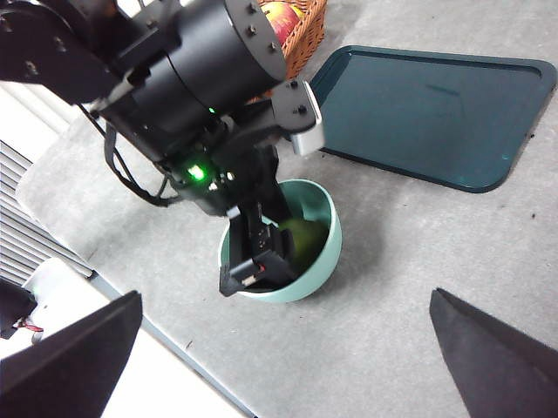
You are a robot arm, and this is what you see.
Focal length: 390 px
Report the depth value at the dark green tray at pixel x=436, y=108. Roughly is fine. Roughly 42 centimeters.
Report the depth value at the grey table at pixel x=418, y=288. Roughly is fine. Roughly 33 centimeters.
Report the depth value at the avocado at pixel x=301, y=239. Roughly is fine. Roughly 33 centimeters.
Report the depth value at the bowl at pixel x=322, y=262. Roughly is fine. Roughly 30 centimeters.
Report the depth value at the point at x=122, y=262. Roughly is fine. Roughly 50 centimeters.
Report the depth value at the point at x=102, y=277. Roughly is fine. Roughly 50 centimeters.
